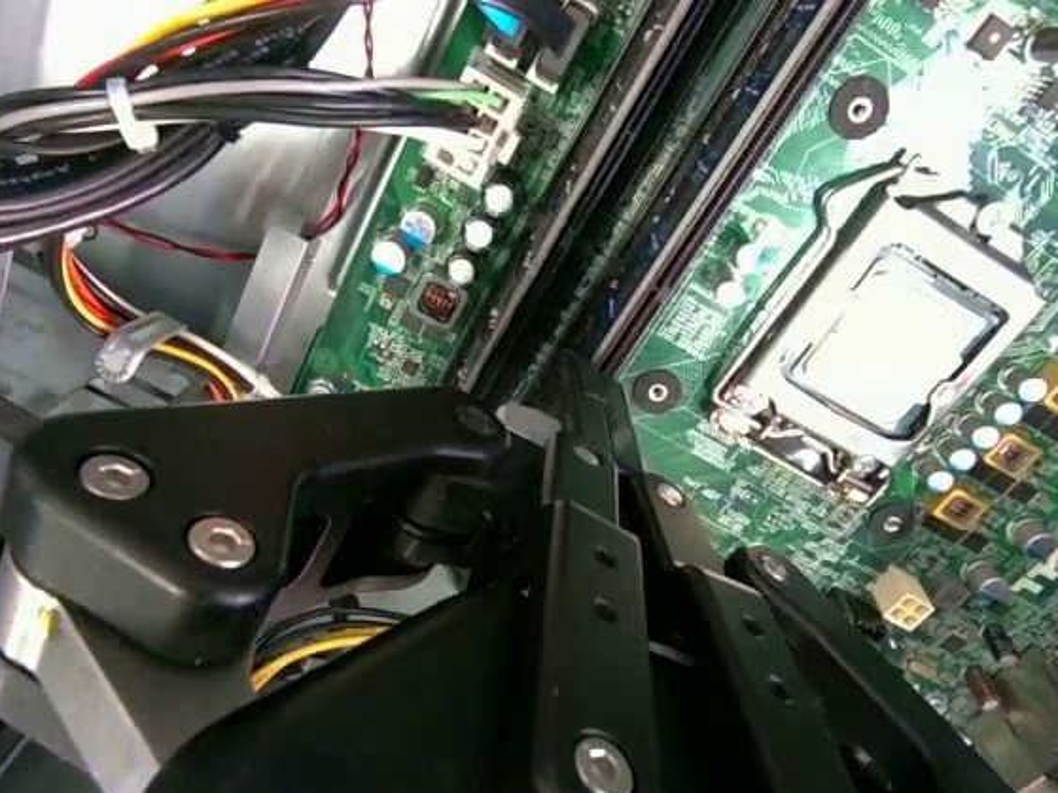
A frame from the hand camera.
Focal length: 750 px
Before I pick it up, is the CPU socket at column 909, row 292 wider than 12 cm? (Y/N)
N.
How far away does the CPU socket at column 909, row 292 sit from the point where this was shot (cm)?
16.6 cm.
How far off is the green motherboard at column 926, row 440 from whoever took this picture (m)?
0.186 m.
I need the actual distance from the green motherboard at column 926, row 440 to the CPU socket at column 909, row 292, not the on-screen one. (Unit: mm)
41 mm.
